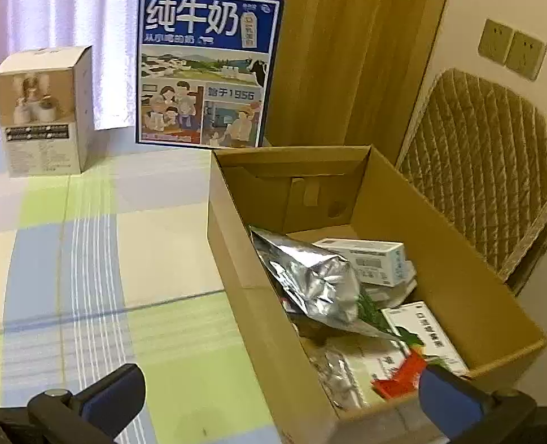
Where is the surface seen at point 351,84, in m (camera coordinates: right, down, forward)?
(0.176, -0.320, 0.927)

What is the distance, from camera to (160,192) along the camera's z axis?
60.9 cm

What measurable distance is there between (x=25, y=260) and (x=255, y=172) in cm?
30.6

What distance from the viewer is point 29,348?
366mm

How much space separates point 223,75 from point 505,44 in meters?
0.601

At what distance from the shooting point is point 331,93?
0.920 m

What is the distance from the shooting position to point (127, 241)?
20.22 inches

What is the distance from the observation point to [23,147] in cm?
57.0

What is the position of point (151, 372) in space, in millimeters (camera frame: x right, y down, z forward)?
(-118, 141, 373)

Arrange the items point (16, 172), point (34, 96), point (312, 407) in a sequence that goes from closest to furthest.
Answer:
point (312, 407) → point (34, 96) → point (16, 172)

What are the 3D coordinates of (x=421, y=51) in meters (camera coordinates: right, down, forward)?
(0.359, -0.430, 0.943)

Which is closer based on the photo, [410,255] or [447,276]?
[447,276]

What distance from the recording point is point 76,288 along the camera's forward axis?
1.447ft

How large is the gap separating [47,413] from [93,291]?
1.304 ft

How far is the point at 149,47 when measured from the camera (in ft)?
2.022

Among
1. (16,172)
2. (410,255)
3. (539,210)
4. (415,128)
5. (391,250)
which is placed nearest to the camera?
(391,250)

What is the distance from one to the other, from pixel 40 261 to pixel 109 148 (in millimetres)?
290

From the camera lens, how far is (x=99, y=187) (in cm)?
60.0

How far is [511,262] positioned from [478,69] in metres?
0.440

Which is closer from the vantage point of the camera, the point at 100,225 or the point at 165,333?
the point at 165,333

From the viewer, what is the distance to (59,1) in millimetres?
1180

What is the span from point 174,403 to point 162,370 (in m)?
0.039

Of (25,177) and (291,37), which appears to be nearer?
(25,177)
